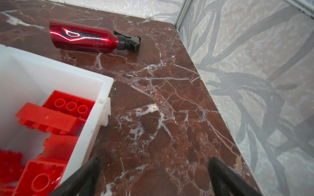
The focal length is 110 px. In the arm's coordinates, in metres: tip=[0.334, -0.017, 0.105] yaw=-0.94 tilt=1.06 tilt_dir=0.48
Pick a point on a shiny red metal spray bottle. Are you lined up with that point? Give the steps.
Shiny red metal spray bottle: at (81, 36)
Spot straight below the gripper: (136, 168)
Error right in the image ≈ -0.129 m
Error up in the image ≈ 0.207 m
Image right, in the arm's axes = (cos(yaw), sin(yaw)) = (cos(-0.94), sin(-0.94)) = (0.590, -0.808)
Image up, in the arm's axes = (-sin(yaw), cos(yaw)) = (0.808, 0.590)
Move = error right × image right + error up × image up = -0.129 × (0.590, -0.808) + 0.207 × (0.808, 0.590) = (0.091, 0.226) m
Target = tip + move = (0.334, -0.017) + (0.091, 0.226) = (0.425, 0.209) m
Distance to move = √(0.091² + 0.226²) = 0.244 m
Lined up (within 0.02 m)? 0.244 ≥ 0.02, so no
